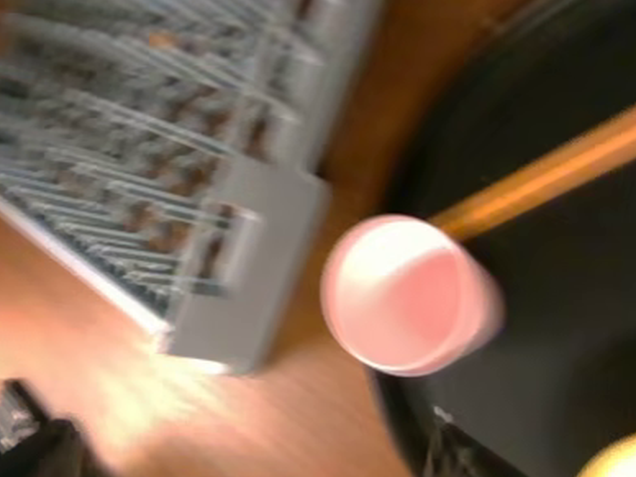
viewer distance to point [523, 135] (m) = 0.334
viewer distance to point [27, 217] (m) = 0.574
viewer distance to point [545, 312] (m) = 0.314
